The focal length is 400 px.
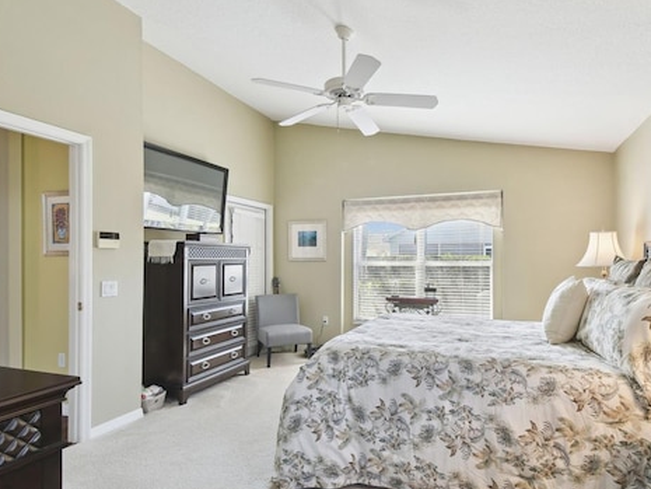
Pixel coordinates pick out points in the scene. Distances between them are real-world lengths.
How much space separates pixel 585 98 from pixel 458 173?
1.85 m

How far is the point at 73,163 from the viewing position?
9.90 feet

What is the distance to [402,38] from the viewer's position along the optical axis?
104 inches

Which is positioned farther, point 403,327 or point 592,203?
point 592,203

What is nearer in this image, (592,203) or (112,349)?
(112,349)

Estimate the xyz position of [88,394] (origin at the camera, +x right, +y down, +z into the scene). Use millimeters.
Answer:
(-1625, 1051, 2934)

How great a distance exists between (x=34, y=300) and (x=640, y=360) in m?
4.42

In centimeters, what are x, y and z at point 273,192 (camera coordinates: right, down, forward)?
(-70, -72, 576)

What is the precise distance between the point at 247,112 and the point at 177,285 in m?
2.57

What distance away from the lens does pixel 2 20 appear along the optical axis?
8.50ft

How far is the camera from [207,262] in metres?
3.91

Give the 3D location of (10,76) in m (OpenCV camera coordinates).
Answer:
(-1.84, -0.99, 2.62)

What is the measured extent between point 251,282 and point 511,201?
342cm

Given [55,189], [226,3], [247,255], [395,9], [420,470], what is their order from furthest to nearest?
[247,255] > [55,189] > [226,3] > [395,9] > [420,470]

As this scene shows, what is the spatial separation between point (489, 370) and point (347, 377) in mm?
750

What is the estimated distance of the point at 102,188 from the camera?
3135 mm

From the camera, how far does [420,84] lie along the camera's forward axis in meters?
3.30

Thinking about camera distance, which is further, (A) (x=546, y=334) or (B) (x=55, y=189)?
(B) (x=55, y=189)

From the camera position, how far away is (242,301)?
173 inches

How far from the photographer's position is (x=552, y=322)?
2.22 m

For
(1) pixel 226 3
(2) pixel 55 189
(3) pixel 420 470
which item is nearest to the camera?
(3) pixel 420 470

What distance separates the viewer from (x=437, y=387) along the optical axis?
195 centimetres

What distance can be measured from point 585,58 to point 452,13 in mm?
902
